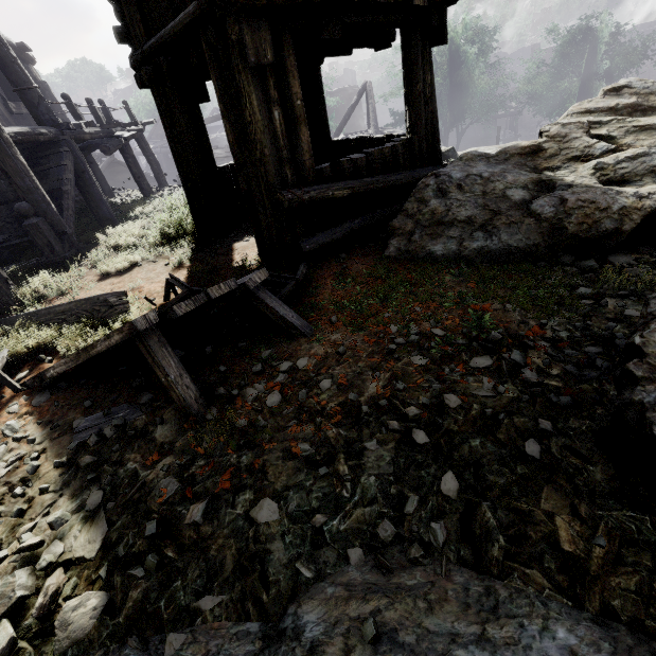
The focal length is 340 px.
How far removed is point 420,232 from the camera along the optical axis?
4457 mm

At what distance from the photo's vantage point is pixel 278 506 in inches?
80.5

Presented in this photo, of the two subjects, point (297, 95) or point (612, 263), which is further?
point (297, 95)

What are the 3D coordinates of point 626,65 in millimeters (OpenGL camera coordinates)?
(23420, 20554, -26454)

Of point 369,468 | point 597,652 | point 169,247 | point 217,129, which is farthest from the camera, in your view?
point 217,129

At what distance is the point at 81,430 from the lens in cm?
283

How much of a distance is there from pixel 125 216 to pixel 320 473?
36.0ft

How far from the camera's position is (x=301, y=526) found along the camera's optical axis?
1953 mm

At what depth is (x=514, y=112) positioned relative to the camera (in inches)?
1435

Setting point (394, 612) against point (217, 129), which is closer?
point (394, 612)

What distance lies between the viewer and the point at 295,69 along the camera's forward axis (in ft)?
13.5

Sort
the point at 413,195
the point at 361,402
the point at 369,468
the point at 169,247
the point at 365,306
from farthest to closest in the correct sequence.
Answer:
1. the point at 169,247
2. the point at 413,195
3. the point at 365,306
4. the point at 361,402
5. the point at 369,468

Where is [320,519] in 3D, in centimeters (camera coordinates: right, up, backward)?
(-4, -110, -194)

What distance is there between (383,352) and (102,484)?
2.34m

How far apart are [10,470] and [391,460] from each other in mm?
2941

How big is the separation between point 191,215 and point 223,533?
282 inches

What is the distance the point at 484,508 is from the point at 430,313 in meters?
1.87

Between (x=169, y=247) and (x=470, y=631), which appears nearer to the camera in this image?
(x=470, y=631)

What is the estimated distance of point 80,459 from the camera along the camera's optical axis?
99.4 inches

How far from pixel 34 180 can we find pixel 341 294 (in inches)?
270

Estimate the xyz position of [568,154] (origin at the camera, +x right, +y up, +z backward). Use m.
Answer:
(3.09, 2.22, -4.33)

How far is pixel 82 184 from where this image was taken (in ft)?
28.2

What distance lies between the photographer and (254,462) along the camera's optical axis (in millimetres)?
2234
